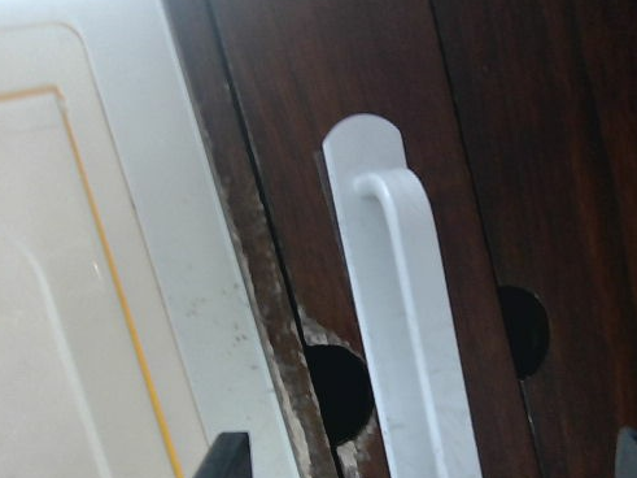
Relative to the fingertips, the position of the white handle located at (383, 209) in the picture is higher.
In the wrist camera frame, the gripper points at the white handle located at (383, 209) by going up.
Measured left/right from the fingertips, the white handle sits 1.4 cm to the left.
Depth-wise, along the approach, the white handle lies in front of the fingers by 4.6 cm.
